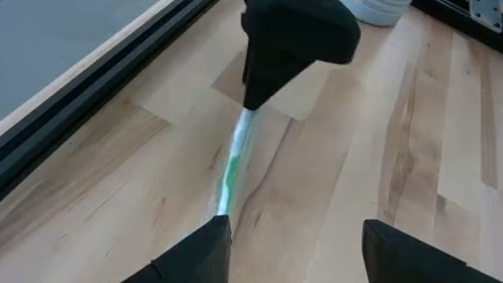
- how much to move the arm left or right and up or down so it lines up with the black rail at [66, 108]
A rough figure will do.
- 143mm left; 9mm up
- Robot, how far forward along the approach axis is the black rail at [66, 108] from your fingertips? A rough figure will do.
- 149mm
